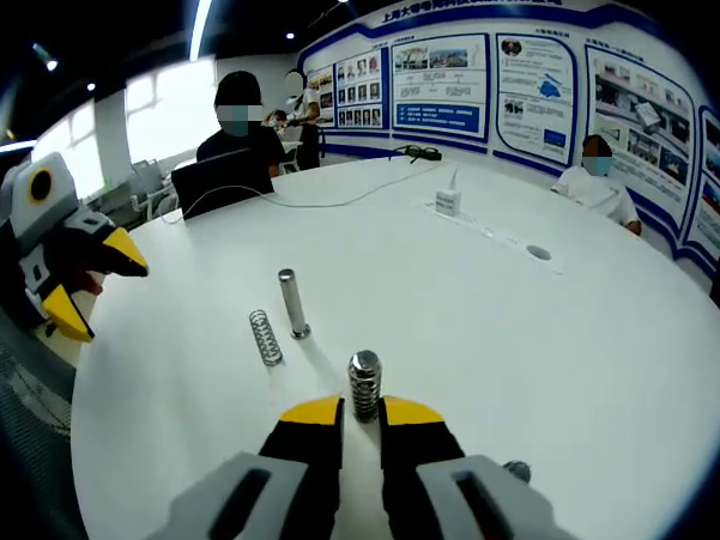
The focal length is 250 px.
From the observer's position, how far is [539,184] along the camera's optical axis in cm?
154.7

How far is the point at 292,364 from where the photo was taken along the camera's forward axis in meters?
0.17

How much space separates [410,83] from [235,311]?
2811 mm

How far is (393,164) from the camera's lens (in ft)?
2.57

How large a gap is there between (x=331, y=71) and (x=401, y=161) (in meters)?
3.38

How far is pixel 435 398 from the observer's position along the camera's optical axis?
14.3 centimetres

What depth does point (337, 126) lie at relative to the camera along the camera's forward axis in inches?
133.58

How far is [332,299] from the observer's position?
0.751 feet

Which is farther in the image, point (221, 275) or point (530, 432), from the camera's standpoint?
point (221, 275)

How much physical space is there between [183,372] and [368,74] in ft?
11.20

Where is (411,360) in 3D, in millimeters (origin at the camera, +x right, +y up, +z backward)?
(37, -65, -169)

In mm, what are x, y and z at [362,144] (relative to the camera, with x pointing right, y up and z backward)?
(29, 1713, -3132)

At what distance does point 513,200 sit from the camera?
0.50 meters

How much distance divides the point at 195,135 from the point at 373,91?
3.00 m

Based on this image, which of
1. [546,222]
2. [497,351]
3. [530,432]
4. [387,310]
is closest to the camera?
[530,432]

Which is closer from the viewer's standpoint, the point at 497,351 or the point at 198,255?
the point at 497,351

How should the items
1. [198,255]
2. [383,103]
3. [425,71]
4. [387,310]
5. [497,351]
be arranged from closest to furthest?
[497,351], [387,310], [198,255], [425,71], [383,103]

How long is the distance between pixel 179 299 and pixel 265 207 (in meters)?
0.28

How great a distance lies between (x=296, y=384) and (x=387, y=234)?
0.24m

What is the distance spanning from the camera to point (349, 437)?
0.12m

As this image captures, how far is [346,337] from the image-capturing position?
19.2cm

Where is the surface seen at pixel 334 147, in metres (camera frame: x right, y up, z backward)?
(-0.404, 1.962, -3.700)

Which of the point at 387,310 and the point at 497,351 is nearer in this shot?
the point at 497,351
